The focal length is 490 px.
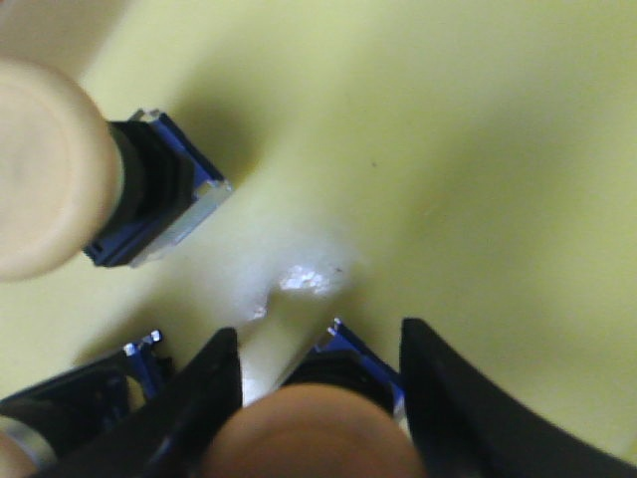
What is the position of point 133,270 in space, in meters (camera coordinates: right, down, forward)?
(-0.058, 0.014, 0.158)

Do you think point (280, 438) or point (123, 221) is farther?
point (123, 221)

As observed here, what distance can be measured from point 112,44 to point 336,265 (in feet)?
0.332

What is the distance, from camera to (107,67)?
0.160m

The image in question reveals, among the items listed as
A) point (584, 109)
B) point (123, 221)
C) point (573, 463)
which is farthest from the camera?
point (584, 109)

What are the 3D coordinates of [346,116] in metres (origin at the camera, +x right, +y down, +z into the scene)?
(0.010, -0.035, 0.154)

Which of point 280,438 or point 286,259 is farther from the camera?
point 286,259

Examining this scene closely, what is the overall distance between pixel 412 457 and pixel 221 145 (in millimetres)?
110

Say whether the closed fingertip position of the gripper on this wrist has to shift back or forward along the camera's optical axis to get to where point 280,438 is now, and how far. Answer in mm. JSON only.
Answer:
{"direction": "back", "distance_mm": 44}

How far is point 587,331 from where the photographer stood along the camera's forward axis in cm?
14.6

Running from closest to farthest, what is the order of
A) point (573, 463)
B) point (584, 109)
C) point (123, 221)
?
point (573, 463) < point (123, 221) < point (584, 109)

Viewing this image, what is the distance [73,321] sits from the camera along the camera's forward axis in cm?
15.9

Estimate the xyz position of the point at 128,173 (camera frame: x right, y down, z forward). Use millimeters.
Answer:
(-39, -11, 102)

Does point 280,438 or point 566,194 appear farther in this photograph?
point 566,194

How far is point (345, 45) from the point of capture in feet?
0.506

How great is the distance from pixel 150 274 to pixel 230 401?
0.259 feet

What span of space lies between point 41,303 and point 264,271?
0.241ft

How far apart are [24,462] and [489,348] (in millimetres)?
121

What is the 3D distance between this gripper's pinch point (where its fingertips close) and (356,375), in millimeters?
9

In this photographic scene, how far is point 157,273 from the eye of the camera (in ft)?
0.517

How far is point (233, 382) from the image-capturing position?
9.4 cm

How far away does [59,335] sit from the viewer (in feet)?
0.523

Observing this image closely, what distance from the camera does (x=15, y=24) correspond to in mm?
142

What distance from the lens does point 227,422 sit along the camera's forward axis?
0.276 ft

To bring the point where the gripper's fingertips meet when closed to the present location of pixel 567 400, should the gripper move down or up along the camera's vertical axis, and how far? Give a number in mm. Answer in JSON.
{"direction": "down", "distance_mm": 19}

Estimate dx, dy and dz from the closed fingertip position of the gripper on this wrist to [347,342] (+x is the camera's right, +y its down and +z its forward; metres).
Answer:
(0.007, 0.002, 0.028)

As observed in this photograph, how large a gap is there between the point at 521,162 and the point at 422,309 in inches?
2.10
